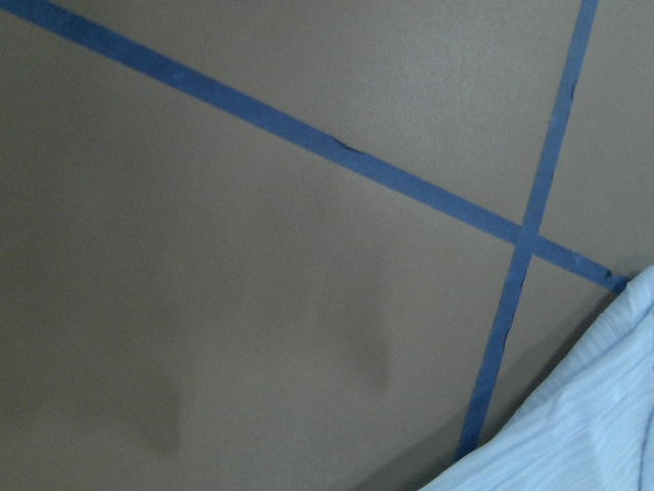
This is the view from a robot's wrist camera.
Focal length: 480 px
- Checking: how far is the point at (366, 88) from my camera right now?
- ~7.8 in.
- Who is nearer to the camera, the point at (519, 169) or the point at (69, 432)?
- The point at (69, 432).
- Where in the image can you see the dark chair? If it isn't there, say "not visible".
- not visible
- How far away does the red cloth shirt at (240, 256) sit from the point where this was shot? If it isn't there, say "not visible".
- not visible
